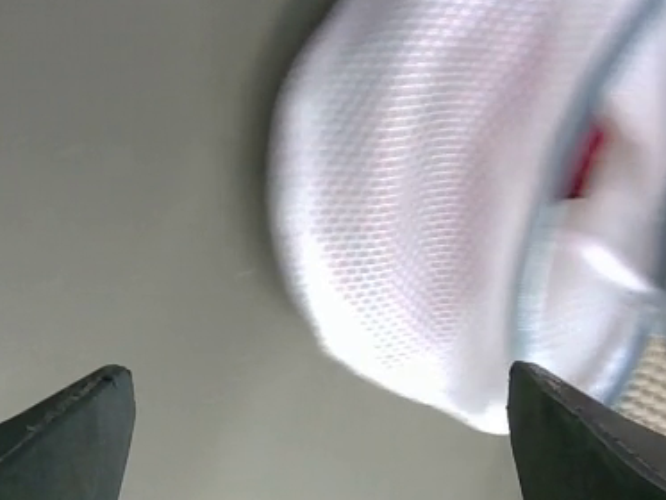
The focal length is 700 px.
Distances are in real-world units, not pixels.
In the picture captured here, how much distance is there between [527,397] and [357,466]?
0.263 m

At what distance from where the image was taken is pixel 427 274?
0.737 ft

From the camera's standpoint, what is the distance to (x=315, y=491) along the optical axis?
1.184 feet

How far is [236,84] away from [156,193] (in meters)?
0.049

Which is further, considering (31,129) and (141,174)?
(141,174)

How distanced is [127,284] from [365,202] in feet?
0.296

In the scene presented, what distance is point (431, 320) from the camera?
227 mm

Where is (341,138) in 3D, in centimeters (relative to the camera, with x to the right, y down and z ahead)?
(0.3, -3.6, 23.1)

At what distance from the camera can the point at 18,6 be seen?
0.197m

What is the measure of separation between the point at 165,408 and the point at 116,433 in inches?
5.76

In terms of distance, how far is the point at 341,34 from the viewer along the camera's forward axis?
0.244 metres

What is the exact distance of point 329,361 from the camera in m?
0.333

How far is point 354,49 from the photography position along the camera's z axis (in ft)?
0.769

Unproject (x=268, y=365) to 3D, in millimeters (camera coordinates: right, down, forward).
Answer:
(-29, 51, 308)

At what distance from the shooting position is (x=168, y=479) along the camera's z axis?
290 mm

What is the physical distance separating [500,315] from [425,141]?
0.192 feet

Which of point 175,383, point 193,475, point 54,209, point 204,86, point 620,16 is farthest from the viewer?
point 193,475

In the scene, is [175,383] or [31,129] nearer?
[31,129]

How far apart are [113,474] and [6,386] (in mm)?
118

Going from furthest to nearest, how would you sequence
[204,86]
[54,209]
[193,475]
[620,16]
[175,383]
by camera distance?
[193,475] > [175,383] > [204,86] > [54,209] > [620,16]

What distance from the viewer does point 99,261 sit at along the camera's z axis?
0.237 metres

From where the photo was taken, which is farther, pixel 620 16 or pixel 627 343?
pixel 627 343

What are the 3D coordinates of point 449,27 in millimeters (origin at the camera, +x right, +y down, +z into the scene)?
(35, -68, 218)
